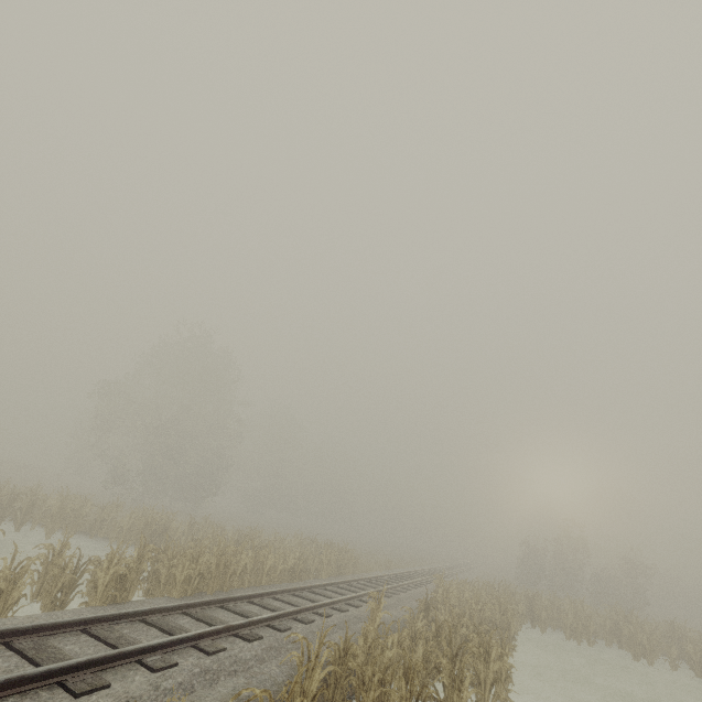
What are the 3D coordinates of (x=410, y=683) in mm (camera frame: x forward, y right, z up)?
(6012, 1019, -5775)

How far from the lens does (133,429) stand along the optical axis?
1350 inches

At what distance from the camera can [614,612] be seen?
20.5 m

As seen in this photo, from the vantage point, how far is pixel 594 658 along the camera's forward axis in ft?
53.7

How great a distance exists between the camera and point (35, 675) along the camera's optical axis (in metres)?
4.53

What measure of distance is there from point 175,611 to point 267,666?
2685 mm

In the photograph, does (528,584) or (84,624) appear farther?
(528,584)

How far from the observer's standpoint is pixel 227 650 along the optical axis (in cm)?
689

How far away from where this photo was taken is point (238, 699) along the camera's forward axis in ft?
18.5

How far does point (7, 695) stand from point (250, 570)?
10.2 metres

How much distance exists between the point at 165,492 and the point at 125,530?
20614 millimetres

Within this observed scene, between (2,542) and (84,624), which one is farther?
(2,542)

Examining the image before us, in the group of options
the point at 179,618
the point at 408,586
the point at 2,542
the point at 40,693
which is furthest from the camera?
the point at 408,586

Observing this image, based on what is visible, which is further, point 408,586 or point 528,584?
point 528,584

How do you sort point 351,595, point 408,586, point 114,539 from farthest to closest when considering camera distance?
point 408,586 → point 114,539 → point 351,595

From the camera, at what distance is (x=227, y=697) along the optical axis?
18.4 feet

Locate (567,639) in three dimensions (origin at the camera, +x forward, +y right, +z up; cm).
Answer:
(1796, 1106, -1495)
